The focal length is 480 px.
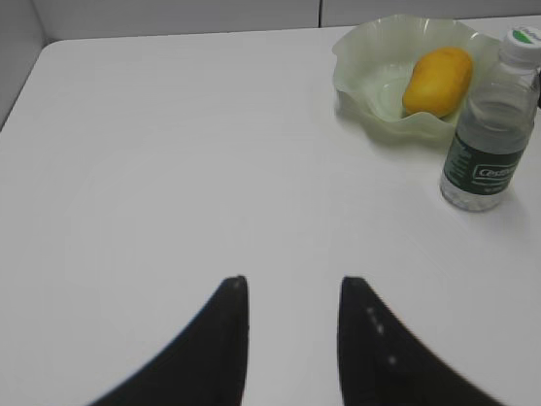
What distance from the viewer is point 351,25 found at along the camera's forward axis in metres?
0.701

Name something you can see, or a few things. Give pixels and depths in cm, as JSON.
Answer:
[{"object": "plate", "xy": [370, 65], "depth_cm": 59.8}]

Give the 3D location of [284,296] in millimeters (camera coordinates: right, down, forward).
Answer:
(11, 78, 401)

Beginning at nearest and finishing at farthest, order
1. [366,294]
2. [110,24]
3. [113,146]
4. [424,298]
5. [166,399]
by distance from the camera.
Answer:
1. [166,399]
2. [366,294]
3. [424,298]
4. [113,146]
5. [110,24]

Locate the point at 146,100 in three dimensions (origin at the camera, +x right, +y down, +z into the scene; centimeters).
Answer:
(-15.2, -12.6, 58.6)

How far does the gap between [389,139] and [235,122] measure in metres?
0.177

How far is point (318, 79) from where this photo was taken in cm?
60.8

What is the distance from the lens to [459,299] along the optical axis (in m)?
0.396

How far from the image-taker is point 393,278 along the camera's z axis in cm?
41.0

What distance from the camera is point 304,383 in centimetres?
35.4

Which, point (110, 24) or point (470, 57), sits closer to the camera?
point (470, 57)

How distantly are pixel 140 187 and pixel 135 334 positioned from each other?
0.160 m

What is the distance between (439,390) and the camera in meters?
0.072

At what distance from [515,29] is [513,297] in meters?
0.213

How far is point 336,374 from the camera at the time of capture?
0.358m

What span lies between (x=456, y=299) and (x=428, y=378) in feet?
1.145

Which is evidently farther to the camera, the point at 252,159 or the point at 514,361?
the point at 252,159

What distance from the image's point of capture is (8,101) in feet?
1.892
